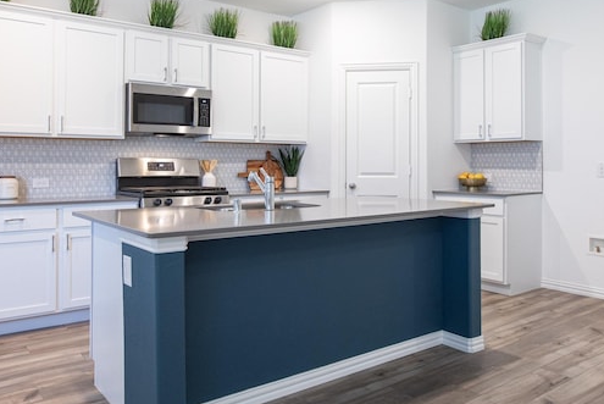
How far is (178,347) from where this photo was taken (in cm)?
205

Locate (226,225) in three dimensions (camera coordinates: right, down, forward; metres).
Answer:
(-0.30, 0.09, 2.13)

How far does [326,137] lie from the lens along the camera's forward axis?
16.8ft

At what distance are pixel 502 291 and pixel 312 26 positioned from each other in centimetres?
306

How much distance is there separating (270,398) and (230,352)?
0.33 metres

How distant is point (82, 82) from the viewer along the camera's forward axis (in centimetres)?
391

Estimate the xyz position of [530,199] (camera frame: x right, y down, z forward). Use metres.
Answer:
(2.05, -0.02, 4.83)

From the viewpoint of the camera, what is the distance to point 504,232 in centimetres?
460

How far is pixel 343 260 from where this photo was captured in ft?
9.25

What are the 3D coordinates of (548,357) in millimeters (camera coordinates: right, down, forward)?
(1426, 896, 3149)

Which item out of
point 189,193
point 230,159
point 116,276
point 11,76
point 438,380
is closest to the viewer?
point 116,276

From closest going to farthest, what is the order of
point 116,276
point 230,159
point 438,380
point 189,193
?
point 116,276
point 438,380
point 189,193
point 230,159

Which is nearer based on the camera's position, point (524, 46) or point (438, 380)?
point (438, 380)

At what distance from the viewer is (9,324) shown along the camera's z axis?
3.54 meters

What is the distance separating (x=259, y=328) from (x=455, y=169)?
3.41m

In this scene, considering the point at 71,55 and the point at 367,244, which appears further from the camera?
the point at 71,55

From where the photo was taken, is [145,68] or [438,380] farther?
[145,68]

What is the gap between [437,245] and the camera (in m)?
3.30

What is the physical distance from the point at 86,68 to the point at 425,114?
2985 millimetres

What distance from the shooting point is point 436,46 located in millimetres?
5059

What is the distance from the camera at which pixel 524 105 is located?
185 inches

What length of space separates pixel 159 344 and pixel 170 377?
5.7 inches

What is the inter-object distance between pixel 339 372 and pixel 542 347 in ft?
4.48
